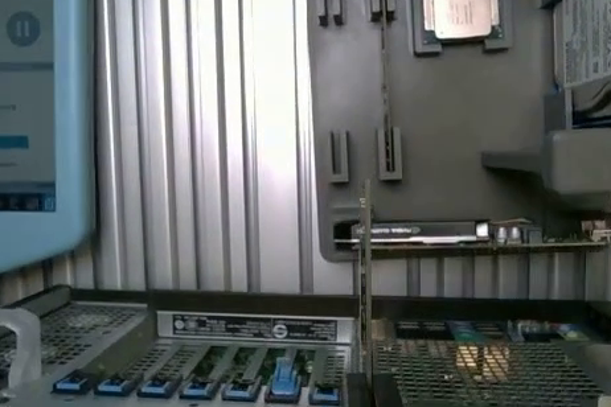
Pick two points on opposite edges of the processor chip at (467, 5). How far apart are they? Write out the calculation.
Real size ≈ 3.8 cm
Endpoints: (434, 8), (492, 4)
Size in pixels = √((492 - 434)² + (8 - 4)²) = 58 px
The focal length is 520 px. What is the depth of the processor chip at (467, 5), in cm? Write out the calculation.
Distance = focal length × real size / size in pixels = 520 × 3.8 / 58 = 34.1 cm
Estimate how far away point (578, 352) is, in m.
0.308
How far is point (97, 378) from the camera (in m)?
0.260
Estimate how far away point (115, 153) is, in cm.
38.5
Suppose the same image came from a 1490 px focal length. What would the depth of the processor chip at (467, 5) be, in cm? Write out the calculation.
Distance = focal length × real size / size in pixels = 1490 × 3.8 / 58 = 97.6 cm
